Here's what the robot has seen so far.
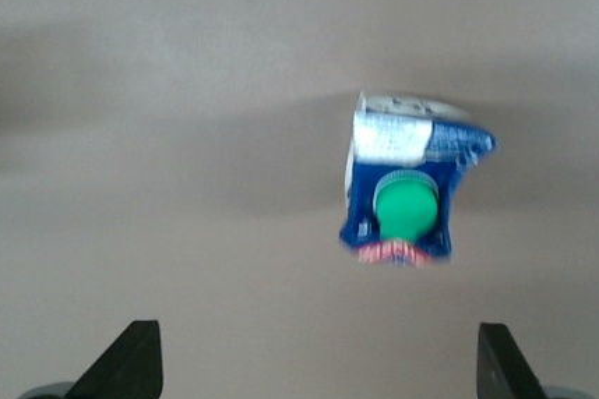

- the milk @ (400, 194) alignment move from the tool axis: right by 0.033 m, up by 0.033 m
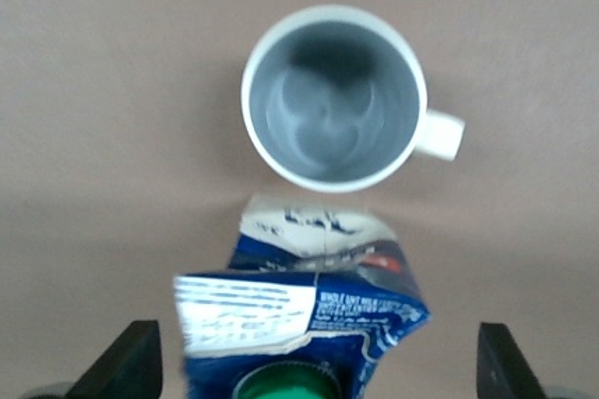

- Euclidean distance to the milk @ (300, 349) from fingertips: 0.007 m
